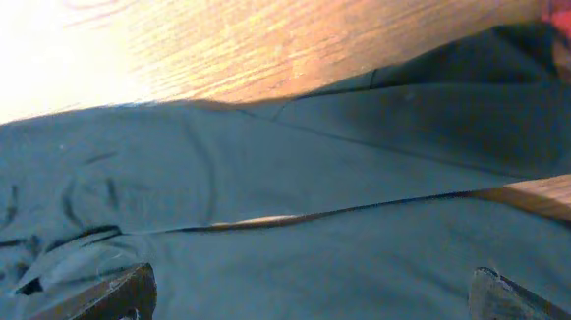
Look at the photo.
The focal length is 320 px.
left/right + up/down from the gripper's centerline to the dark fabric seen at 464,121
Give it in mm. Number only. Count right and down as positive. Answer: 86, -24
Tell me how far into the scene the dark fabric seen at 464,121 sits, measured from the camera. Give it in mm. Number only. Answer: 180
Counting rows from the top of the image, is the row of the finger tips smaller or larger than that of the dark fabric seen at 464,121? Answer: larger
